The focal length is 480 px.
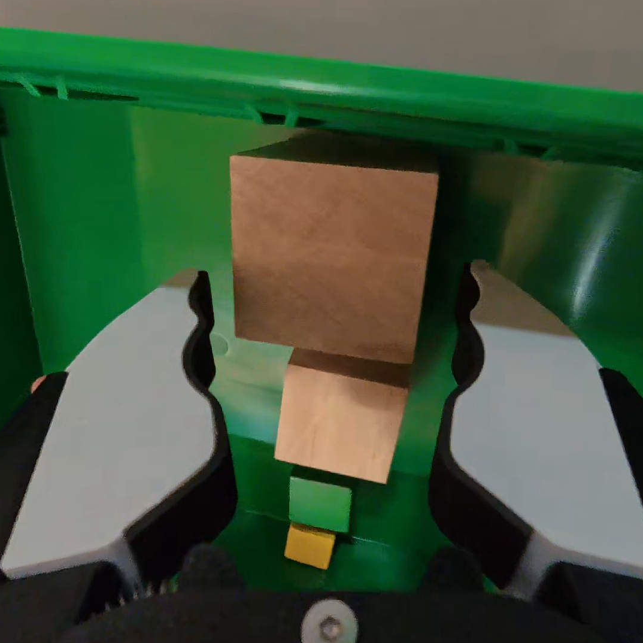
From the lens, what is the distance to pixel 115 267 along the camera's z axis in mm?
199

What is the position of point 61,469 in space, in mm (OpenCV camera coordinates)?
(-38, 22, 74)

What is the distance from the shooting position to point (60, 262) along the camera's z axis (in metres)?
0.203

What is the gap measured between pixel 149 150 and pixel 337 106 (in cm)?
12.9

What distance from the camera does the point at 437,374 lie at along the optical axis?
0.613 feet

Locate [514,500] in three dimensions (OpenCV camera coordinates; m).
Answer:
(0.027, 0.024, 0.066)

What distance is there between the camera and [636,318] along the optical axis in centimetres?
16.1

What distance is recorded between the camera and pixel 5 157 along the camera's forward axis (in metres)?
0.188

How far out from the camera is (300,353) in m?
0.155

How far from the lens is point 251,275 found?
0.422 feet

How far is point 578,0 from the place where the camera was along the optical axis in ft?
0.421

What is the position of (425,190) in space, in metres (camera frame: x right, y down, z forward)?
(0.024, -0.031, 0.109)

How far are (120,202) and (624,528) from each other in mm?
184

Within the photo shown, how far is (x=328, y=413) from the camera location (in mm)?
156
